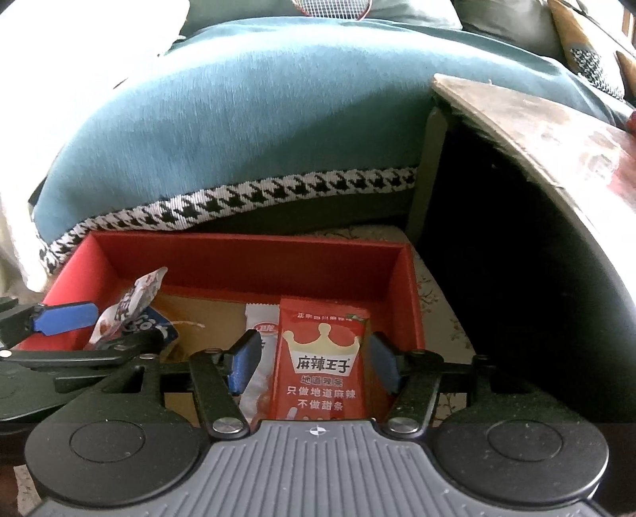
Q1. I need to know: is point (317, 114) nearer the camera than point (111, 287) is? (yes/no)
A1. Yes

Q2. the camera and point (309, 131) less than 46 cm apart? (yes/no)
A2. Yes

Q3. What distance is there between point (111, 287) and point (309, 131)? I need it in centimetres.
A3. 24.1 cm

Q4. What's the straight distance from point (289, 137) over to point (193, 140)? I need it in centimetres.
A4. 7.0 cm

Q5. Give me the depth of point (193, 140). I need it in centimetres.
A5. 18.8 cm

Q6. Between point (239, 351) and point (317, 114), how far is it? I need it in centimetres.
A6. 17.2 cm

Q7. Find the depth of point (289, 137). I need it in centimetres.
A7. 20.2 cm

